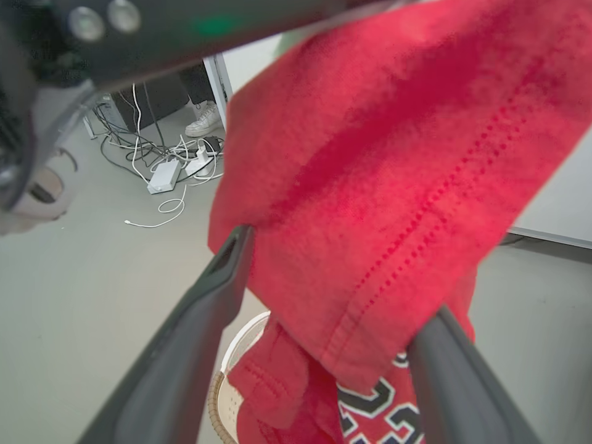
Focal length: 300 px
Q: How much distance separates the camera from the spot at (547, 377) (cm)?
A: 48.4
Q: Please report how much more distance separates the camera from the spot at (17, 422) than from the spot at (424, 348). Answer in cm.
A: 53.0
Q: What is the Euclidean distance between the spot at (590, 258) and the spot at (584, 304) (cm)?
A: 14.8
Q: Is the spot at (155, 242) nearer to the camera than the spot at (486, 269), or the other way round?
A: spot at (486, 269)
